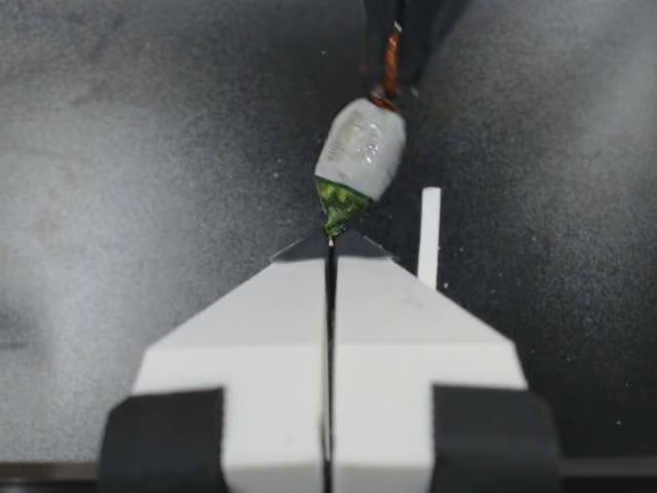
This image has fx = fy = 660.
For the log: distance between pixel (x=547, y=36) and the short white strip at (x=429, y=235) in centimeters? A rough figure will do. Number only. 14
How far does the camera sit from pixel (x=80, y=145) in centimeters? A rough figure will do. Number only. 37
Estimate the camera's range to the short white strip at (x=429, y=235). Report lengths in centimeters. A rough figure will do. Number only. 35
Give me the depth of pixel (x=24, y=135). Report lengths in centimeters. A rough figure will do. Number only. 37
